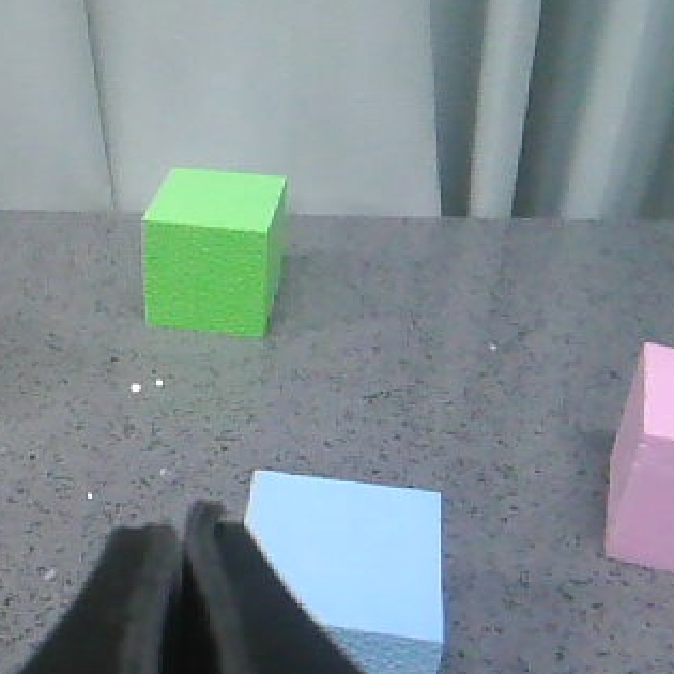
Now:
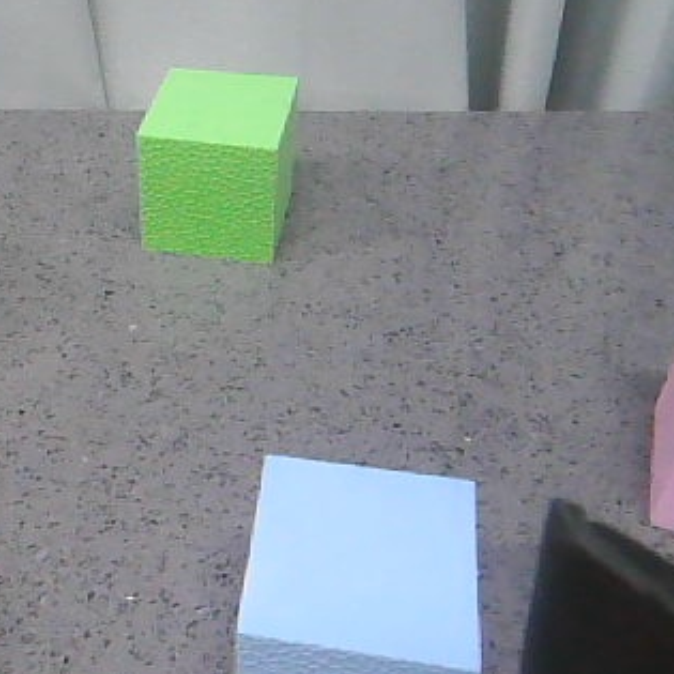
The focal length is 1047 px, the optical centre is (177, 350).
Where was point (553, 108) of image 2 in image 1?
[517, 215]
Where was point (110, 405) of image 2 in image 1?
[114, 451]
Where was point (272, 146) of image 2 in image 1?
[263, 230]
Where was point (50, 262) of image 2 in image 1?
[60, 334]
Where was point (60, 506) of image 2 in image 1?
[67, 535]
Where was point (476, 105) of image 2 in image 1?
[448, 212]
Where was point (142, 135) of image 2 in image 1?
[146, 221]
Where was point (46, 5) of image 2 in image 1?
[62, 116]
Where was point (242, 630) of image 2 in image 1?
hidden
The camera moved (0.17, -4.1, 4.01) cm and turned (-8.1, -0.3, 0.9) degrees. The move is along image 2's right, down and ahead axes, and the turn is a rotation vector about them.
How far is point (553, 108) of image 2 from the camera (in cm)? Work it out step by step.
Match in image 1: (517, 215)
Lens distortion: small
Without the rotation = (517, 215) rotated by (8.1, 0.3, -0.9) degrees = (530, 55)
Shift in y = 55 - 108 = -53 px
Pixels from centre = 55 - 350 = -295 px
Depth = (focal length × move down - pixels from centre × move ahead) / shift = (1047 × (-4.1) - (-295) × 4.01) / (-53) = (-4292.7 - (-1182.95)) / (-53) = -3109.75 / (-53) = 58.7 cm
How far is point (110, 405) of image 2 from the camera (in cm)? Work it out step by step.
Match in image 1: (114, 451)
Lens distortion: small
Without the rotation = (114, 451) rotated by (8.1, 0.3, -0.9) degrees = (120, 304)
Shift in y = 304 - 405 = -101 px
Pixels from centre = 304 - 350 = -46 px
Depth = (focal length × move down - pixels from centre × move ahead) / shift = (1047 × (-4.1) - (-46) × 4.01) / (-101) = (-4292.7 - (-184.46)) / (-101) = -4108.24 / (-101) = 40.7 cm
